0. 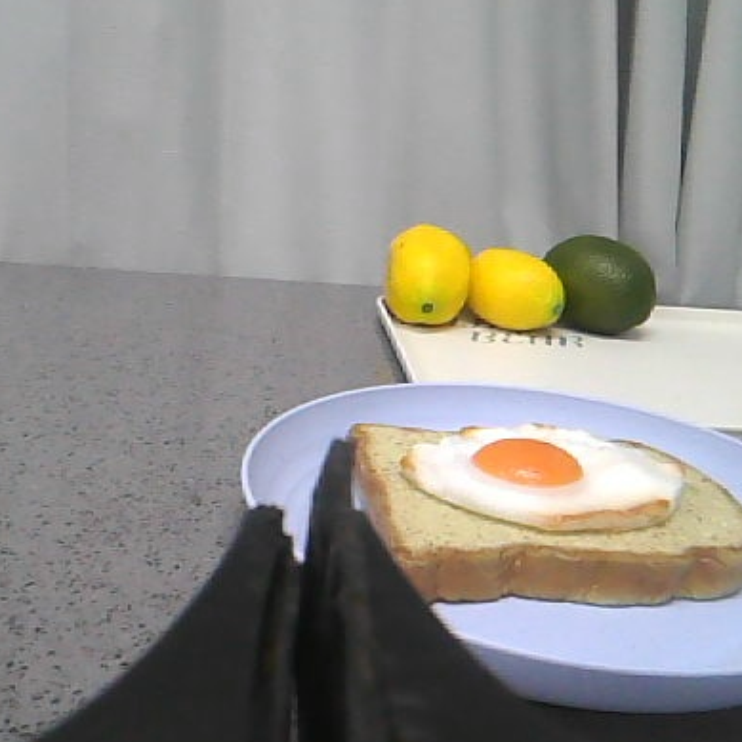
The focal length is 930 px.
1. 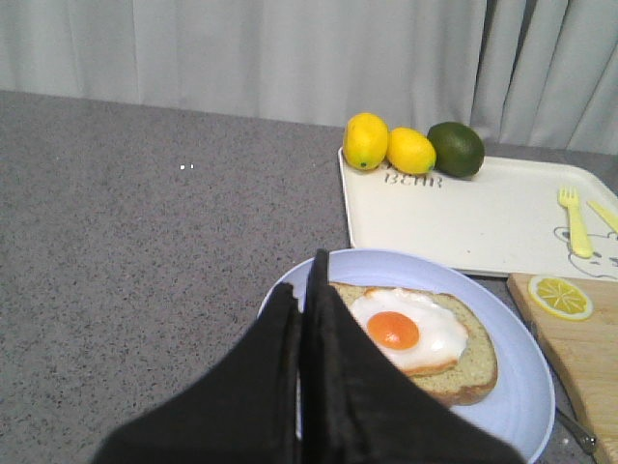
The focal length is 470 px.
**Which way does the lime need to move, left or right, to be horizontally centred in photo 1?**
left

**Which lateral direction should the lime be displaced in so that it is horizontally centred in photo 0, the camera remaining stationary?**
left

